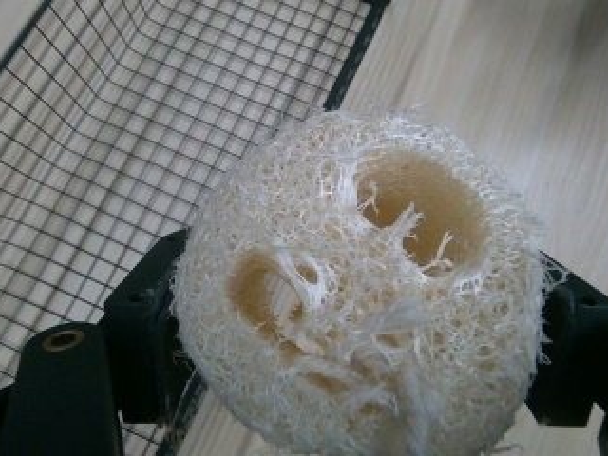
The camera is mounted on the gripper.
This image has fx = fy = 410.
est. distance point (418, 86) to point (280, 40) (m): 0.10
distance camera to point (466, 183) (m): 0.06
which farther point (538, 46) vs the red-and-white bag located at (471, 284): Not found
